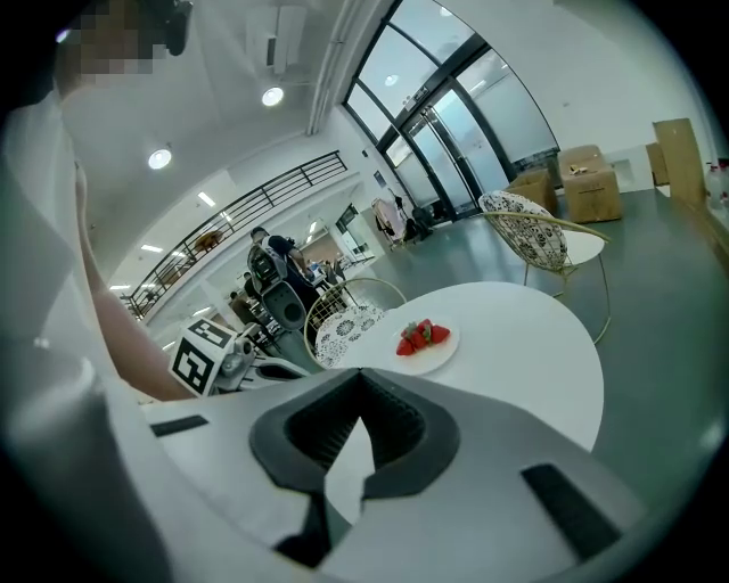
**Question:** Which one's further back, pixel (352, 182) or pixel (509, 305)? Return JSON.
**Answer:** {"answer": "pixel (352, 182)"}

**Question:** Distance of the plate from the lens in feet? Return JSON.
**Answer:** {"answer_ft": 0.8}

